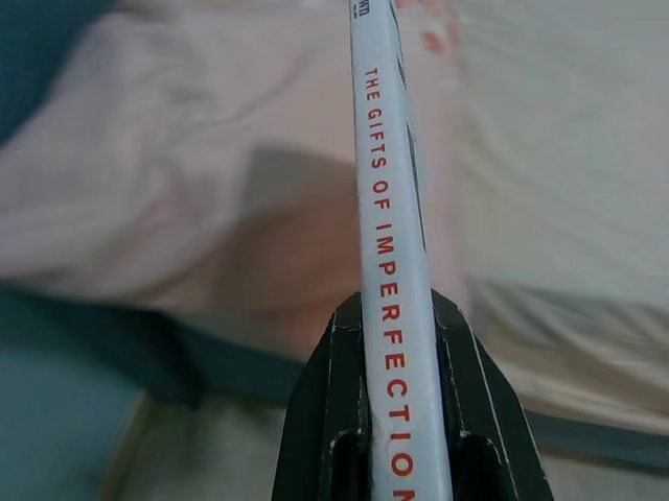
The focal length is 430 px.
Between the spot at pixel x=615, y=367 and the spot at pixel x=456, y=415, the one that lies farther from the camera is the spot at pixel x=615, y=367.
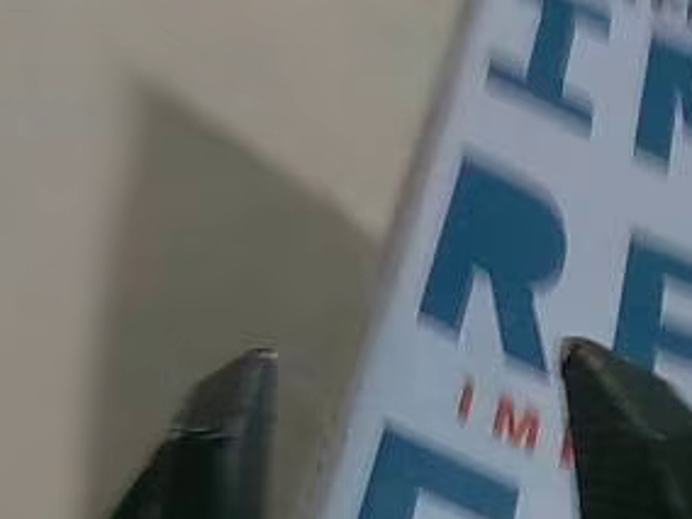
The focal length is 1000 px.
Between the spot at pixel x=235, y=378 and the spot at pixel x=42, y=115, the one that lies farther from the camera is the spot at pixel x=42, y=115.
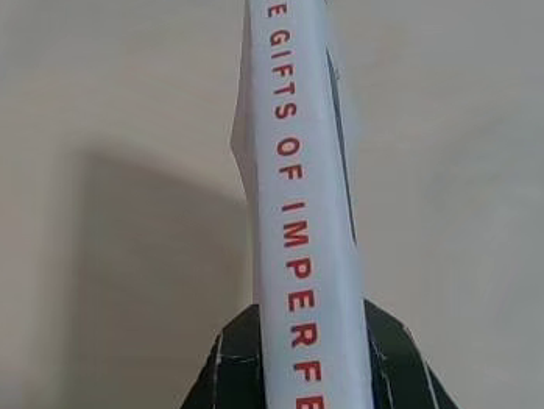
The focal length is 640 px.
Between the spot at pixel x=81, y=206 and the spot at pixel x=379, y=380, the one that lies farther from the camera is the spot at pixel x=81, y=206.
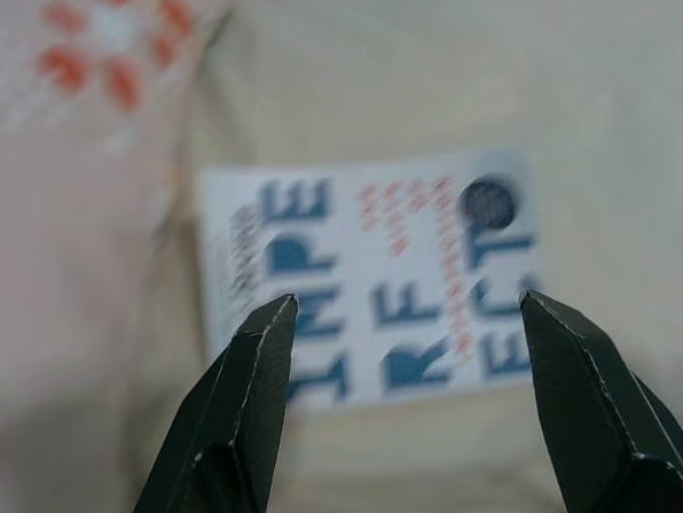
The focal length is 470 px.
Between the spot at pixel x=288, y=323 and the spot at pixel x=543, y=232, the one that lies farther from the camera is the spot at pixel x=543, y=232.
